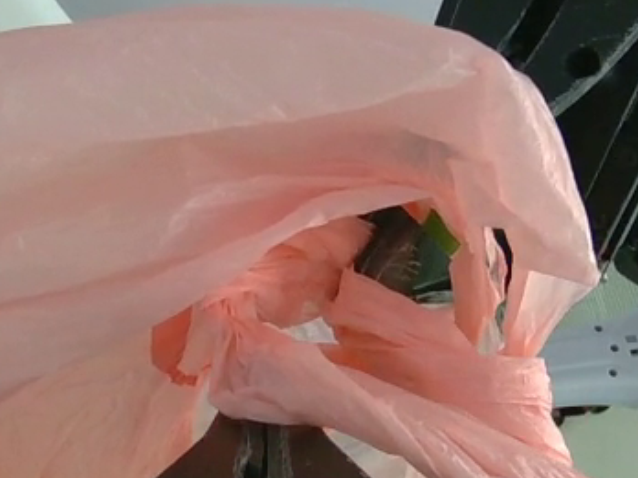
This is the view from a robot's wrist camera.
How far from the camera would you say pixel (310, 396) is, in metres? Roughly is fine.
Around 0.11 m.
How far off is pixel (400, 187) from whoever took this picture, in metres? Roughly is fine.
Around 0.14 m.
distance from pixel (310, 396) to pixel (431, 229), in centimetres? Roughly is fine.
Around 5 cm.
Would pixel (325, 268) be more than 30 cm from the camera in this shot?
Nope.
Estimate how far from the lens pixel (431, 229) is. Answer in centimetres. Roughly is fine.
Around 15 cm.
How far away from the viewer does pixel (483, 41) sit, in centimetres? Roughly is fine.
Around 19 cm.
